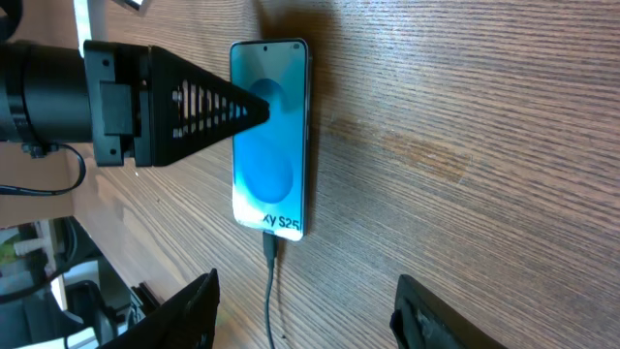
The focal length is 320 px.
distance from camera to the spot at (247, 206)? Tell me briefly. -> About 26.0 cm from the camera.
How far does the camera sit from the spot at (533, 65)? Tell me briefly. -> Roughly 13.6 cm.
Is the spot at (334, 327) more distant from the camera than 17 cm? Answer yes or no. -> yes
Farther one, the spot at (582, 100) or the spot at (173, 321)? Answer in a sentence. -> The spot at (582, 100) sits farther back.
depth from camera for the spot at (362, 195)
Answer in a sentence. -> The depth is 20.6 cm.
